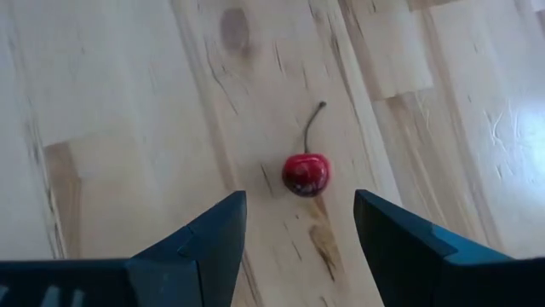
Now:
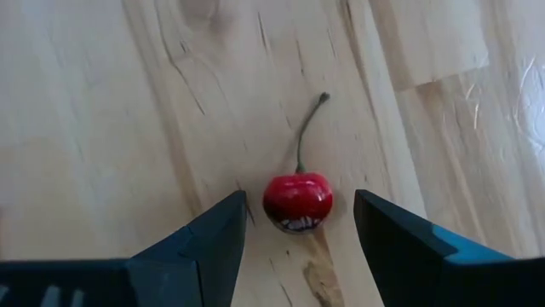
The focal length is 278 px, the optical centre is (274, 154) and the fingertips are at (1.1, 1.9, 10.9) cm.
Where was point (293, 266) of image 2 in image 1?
[301, 228]
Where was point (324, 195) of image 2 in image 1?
[325, 169]
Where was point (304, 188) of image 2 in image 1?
[311, 163]
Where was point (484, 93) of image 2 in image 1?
[432, 105]
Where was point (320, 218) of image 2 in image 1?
[321, 187]
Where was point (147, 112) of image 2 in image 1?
[195, 112]
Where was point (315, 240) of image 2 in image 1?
[317, 207]
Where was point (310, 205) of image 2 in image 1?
[315, 175]
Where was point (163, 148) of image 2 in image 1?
[207, 138]
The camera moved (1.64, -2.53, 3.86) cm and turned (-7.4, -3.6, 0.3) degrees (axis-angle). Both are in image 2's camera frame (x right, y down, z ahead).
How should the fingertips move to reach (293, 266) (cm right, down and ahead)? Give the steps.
In image 1: (301, 228)
Lens distortion: small
Corrected for the turn = (301, 228) rotated by (7.4, 3.6, -0.3) degrees = (318, 191)
Disparity in y = 191 − 266 = -75 px
Pixels from centre = 191 − 154 = 37 px
Depth = (focal length × move down − pixels from centre × move ahead) ÷ disparity = (278 × (-2.53) − 37 × 3.86) ÷ (-75) = (-703.34 − 142.82) ÷ (-75) = -846.16 ÷ (-75) = 11.3 cm
Right of the camera = (x − centre x) × depth ÷ focal length = (293 − 274) × 11.3 ÷ 278 = 0.8 cm
Down from the camera = (y − centre y) × depth ÷ focal length = (266 − 154) × 11.3 ÷ 278 = 4.6 cm
From the fingertips = (right, down, depth) − fingertips = (0.8, 4.6, 11.3) − (1.1, 1.9, 10.9) = (-0.3, 2.7, 0.4) cm
Between the fingers? no
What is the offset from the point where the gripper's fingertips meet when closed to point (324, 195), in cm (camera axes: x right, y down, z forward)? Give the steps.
In image 1: (325, 169)
Lens distortion: small
Corrected for the turn = (325, 169) rotated by (7.4, 3.6, -0.3) degrees = (343, 133)
Disparity in y = 133 − 195 = -62 px
Pixels from centre = 133 − 154 = -21 px
Depth = (focal length × move down − pixels from centre × move ahead) ÷ disparity = (278 × (-2.53) − (-21) × 3.86) ÷ (-62) = (-703.34 − (-81.06)) ÷ (-62) = -622.28 ÷ (-62) = 10.0 cm
Right of the camera = (x − centre x) × depth ÷ focal length = (324 − 274) × 10.0 ÷ 278 = 1.8 cm
Down from the camera = (y − centre y) × depth ÷ focal length = (195 − 154) × 10.0 ÷ 278 = 1.5 cm
From the fingertips = (right, down, depth) − fingertips = (1.8, 1.5, 10.0) − (1.1, 1.9, 10.9) = (0.7, -0.4, -0.9) cm
Between the fingers? yes
